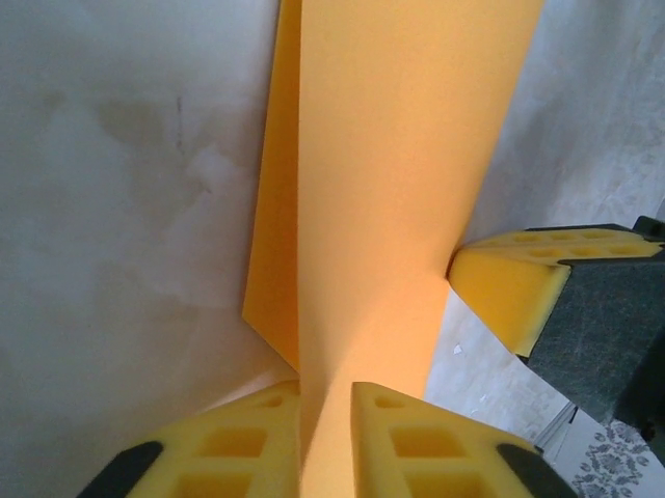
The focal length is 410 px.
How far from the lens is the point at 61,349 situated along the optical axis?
0.067 m

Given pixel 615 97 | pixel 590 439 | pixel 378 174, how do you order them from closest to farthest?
pixel 378 174, pixel 615 97, pixel 590 439

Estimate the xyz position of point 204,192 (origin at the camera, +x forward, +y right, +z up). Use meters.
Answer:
(0.075, -0.022, 0.011)

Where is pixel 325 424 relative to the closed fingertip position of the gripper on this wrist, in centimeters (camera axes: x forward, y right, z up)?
(2.4, -0.1, -1.6)

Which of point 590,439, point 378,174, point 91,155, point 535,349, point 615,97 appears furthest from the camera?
point 590,439

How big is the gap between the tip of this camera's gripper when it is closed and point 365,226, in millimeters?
44

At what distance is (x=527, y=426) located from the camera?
395 millimetres

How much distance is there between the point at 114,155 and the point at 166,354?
4.0 centimetres

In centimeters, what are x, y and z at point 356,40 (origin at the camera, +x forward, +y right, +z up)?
(8.3, 0.6, 4.3)

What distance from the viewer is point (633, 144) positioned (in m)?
0.296

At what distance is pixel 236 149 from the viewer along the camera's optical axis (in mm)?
77

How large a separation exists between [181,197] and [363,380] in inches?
3.36

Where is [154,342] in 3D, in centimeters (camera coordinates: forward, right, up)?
(7.9, -3.3, -1.7)

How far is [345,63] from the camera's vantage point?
0.083 meters

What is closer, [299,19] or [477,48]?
[299,19]

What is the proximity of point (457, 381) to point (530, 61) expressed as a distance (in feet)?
0.486

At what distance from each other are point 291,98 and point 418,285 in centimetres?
8.2

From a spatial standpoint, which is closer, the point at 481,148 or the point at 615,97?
the point at 481,148

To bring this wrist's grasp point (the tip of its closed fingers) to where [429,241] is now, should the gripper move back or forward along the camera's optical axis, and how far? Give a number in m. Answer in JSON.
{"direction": "forward", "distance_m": 0.040}

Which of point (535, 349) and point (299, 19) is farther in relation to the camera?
point (535, 349)

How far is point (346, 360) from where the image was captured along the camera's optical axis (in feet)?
0.391

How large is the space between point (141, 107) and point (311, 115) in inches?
1.27

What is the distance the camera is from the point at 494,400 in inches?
10.68

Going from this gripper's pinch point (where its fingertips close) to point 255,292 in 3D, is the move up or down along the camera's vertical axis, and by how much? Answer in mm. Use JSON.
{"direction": "up", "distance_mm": 26}

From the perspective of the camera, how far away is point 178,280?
0.078 metres

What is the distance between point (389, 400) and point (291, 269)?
0.113 ft

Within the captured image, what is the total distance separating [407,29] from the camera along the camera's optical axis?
0.305ft
